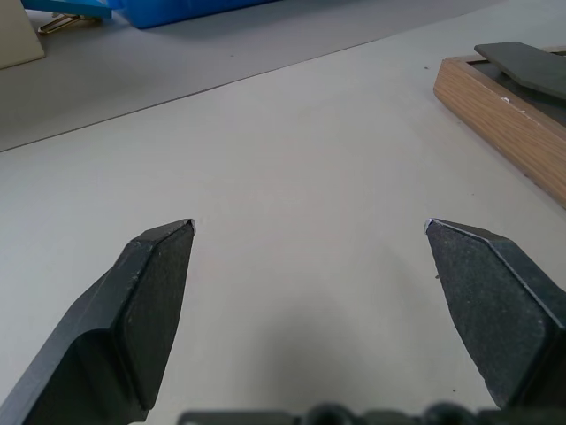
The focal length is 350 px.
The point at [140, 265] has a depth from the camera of 7 cm.
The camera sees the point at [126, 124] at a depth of 21 cm.
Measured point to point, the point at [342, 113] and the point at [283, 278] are 13 cm apart.
